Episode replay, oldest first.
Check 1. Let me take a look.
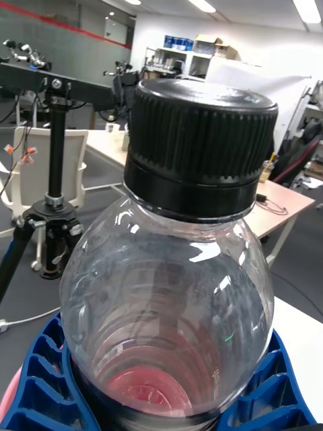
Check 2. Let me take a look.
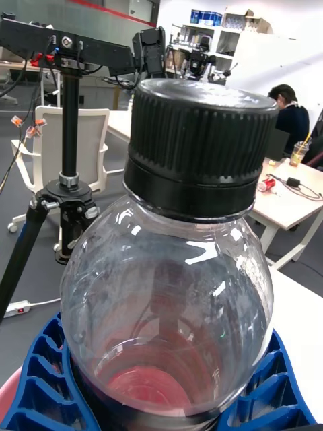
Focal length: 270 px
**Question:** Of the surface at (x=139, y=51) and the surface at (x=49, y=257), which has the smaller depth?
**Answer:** The surface at (x=139, y=51).

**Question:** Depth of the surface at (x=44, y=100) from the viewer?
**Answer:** 4.80 meters.

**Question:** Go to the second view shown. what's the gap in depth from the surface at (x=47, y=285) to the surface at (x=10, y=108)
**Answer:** 2.63 meters.

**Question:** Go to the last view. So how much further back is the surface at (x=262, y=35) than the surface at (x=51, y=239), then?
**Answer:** 3.18 meters.

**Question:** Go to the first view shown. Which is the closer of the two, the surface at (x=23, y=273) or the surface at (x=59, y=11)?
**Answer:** The surface at (x=23, y=273).

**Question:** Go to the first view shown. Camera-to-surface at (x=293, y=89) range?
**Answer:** 4.96 meters.

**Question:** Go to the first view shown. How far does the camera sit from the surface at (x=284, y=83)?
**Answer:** 5.03 meters.

